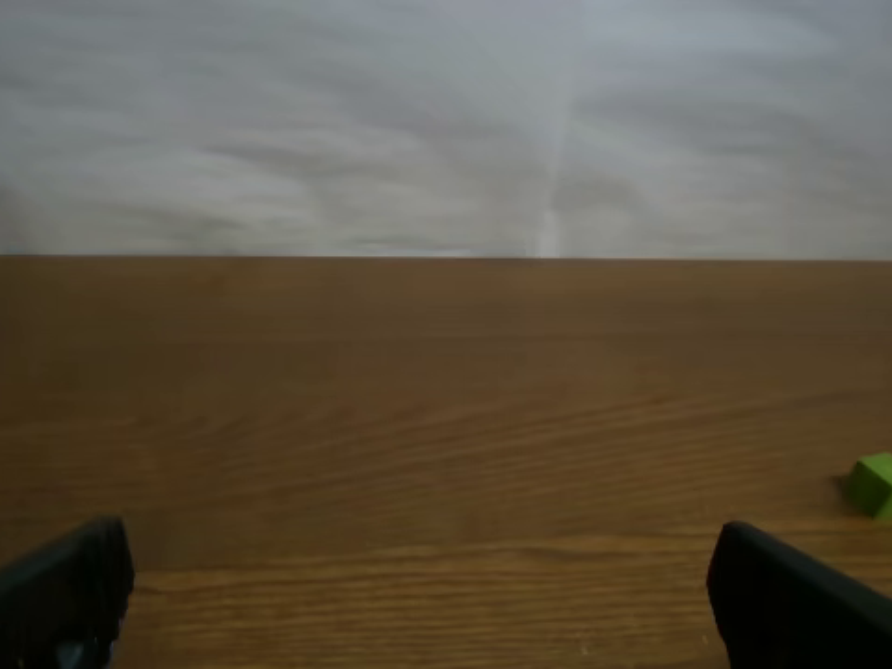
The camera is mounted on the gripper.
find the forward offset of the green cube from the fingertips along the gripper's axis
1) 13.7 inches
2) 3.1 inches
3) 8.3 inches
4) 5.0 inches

3

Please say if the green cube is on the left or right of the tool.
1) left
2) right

2

